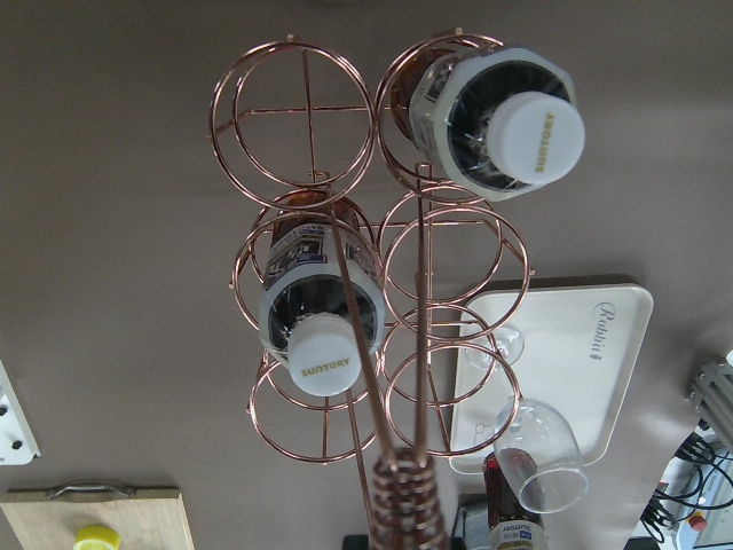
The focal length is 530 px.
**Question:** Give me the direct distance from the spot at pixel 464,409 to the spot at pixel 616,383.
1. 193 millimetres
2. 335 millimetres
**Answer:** 1

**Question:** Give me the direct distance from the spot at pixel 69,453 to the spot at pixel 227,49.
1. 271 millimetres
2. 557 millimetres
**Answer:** 2

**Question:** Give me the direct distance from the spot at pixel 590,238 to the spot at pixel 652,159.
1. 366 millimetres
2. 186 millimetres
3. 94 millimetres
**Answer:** 3

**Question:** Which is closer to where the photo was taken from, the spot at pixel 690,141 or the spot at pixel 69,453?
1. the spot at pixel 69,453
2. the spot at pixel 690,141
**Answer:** 2

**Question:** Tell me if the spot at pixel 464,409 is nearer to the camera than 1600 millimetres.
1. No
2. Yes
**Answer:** 2

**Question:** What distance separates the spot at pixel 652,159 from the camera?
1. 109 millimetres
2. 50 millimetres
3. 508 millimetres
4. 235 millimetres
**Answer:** 3

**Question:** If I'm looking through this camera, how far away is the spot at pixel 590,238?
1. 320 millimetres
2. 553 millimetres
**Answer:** 2

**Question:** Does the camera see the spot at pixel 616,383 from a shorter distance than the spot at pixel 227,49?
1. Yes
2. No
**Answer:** 2

